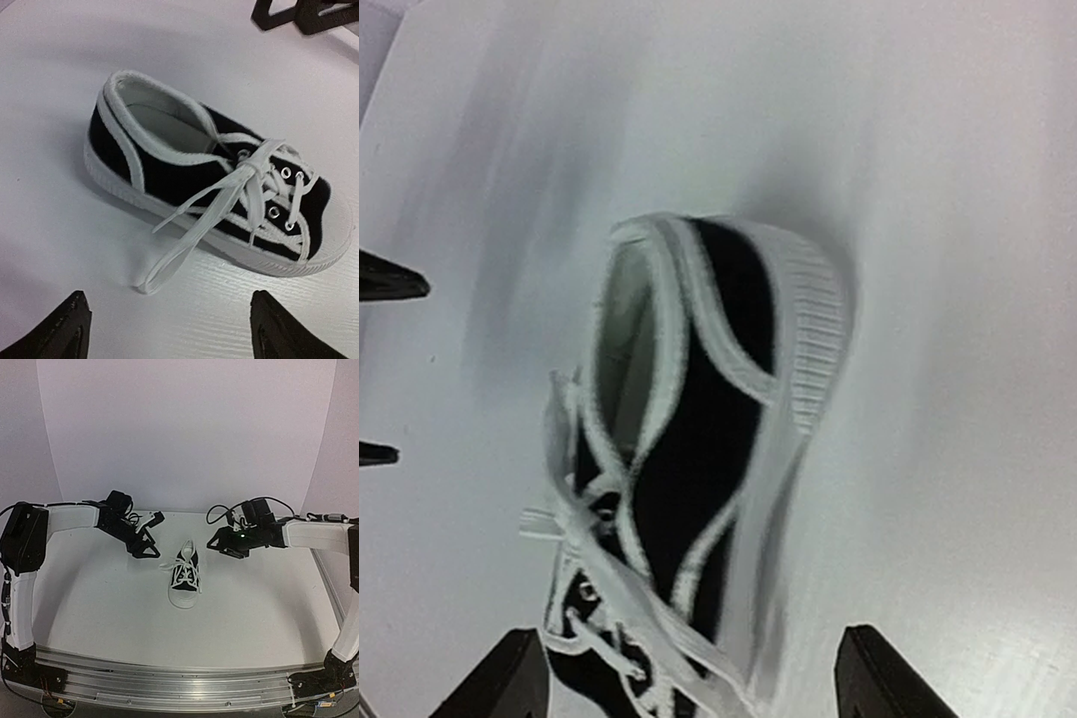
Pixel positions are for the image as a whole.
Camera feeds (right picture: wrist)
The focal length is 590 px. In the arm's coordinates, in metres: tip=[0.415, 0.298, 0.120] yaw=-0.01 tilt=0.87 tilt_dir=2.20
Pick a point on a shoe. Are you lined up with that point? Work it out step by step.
Shoe: pixel (716, 408)
Where the gripper would land, going straight down: (899, 558)
Gap right in the picture ≈ -0.039 m
Gap up in the picture ≈ 0.053 m
Picture right, in the arm's axes = (cos(yaw), sin(yaw)) = (cos(-0.01), sin(-0.01)) = (1.000, -0.010)
Picture up, in the arm's axes = (-sin(yaw), cos(yaw)) = (0.010, 1.000)
Move = gap right × picture right + gap up × picture up = -0.039 × (1.000, -0.010) + 0.053 × (0.010, 1.000) = (-0.038, 0.053) m
Target = tip + move = (0.415, 0.298) + (-0.038, 0.053) = (0.377, 0.351) m
Length of the move = √((-0.038)² + 0.053²) = 0.065 m
Lined up (within 0.02 m)? 0.065 ≥ 0.02, so no
